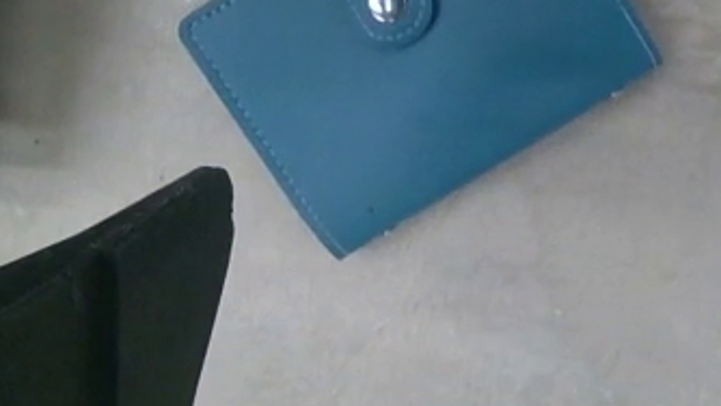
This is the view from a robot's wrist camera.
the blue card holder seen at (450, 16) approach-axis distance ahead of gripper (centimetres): 6.9
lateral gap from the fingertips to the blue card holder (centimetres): 0.8 to the left
